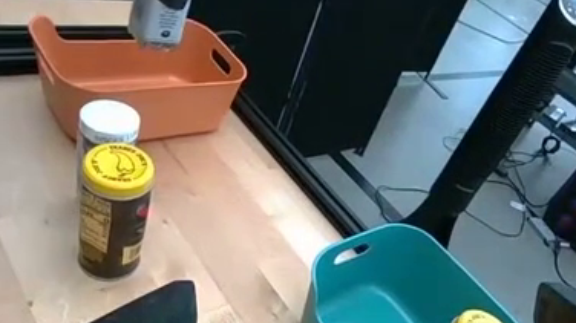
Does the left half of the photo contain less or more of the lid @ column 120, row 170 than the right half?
more
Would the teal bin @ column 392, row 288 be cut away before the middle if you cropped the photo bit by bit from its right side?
yes
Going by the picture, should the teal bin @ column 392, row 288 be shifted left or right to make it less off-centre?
left
